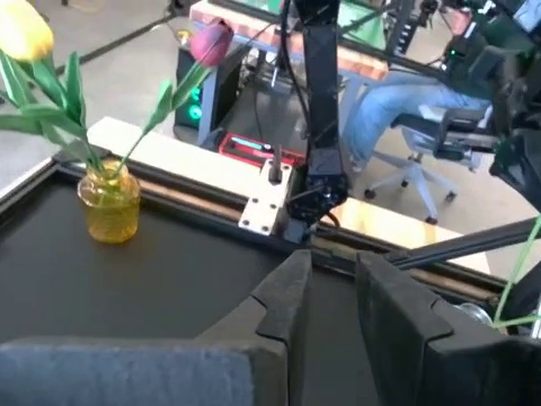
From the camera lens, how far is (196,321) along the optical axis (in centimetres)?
44.6

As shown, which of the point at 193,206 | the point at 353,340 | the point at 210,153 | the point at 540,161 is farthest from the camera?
the point at 210,153

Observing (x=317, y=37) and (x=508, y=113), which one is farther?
(x=317, y=37)

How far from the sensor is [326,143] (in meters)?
0.45

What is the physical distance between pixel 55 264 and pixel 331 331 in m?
0.35

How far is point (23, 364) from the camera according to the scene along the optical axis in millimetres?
36

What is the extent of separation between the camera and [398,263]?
521mm

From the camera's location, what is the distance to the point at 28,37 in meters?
0.28

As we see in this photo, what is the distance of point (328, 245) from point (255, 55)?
2.48 metres

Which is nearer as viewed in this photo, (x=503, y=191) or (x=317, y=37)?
(x=317, y=37)

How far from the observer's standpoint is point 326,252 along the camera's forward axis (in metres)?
0.55

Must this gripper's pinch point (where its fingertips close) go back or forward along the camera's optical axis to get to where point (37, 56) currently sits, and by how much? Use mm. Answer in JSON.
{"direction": "forward", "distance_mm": 178}

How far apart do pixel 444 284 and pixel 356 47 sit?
3.824ft

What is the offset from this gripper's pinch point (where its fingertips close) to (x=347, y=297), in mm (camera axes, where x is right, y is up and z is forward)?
(91, -115, 406)

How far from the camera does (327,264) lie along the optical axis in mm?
545

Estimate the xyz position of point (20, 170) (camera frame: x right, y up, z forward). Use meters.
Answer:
(-1.144, 0.148, 1.783)

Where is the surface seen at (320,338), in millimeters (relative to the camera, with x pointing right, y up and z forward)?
(64, -172, 458)

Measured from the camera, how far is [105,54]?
111.47 inches

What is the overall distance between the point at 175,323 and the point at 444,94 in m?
1.52

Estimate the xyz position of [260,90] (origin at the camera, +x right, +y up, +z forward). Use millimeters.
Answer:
(-59, 752, 2470)

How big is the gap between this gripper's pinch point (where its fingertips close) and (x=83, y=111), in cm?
31.9

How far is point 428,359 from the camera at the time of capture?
0.06m

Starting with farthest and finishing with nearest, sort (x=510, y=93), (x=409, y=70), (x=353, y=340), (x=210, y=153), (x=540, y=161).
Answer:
(x=409, y=70) > (x=210, y=153) > (x=353, y=340) > (x=510, y=93) > (x=540, y=161)

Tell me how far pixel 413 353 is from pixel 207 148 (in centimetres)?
168.1

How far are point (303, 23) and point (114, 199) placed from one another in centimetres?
30.1

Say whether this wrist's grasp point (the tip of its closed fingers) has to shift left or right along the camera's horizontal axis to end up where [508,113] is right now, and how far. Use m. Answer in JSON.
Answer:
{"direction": "right", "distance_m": 0.200}
